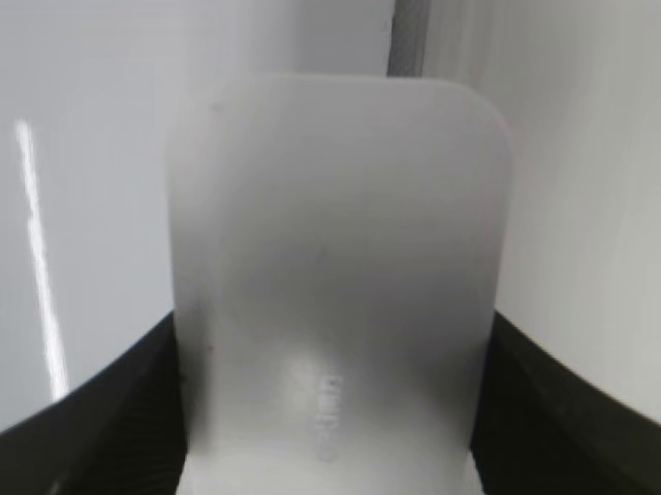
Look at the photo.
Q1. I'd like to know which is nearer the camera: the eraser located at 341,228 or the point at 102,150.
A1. The eraser located at 341,228

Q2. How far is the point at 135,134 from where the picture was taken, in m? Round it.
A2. Approximately 0.22 m

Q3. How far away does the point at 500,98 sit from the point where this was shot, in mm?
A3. Approximately 214 mm

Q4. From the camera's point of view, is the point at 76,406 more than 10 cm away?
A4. No

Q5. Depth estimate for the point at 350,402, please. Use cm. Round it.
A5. Approximately 11 cm

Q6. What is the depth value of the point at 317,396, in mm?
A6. Approximately 108 mm

